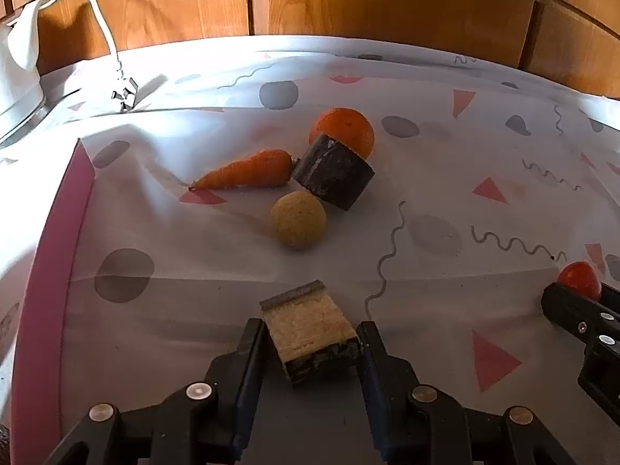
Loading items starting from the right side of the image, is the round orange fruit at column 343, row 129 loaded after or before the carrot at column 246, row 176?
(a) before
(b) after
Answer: (a) before
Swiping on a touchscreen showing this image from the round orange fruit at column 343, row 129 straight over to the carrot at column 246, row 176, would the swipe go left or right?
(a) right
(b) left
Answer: (b) left
